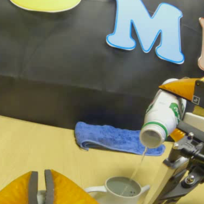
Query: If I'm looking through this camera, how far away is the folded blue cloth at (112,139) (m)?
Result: 0.593 m
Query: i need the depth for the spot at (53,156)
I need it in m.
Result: 0.418 m
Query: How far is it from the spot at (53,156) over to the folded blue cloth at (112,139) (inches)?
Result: 9.3 in
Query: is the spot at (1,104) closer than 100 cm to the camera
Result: Yes
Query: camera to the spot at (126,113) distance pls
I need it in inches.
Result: 28.8 in
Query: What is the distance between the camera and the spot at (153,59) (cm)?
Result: 71.3 cm
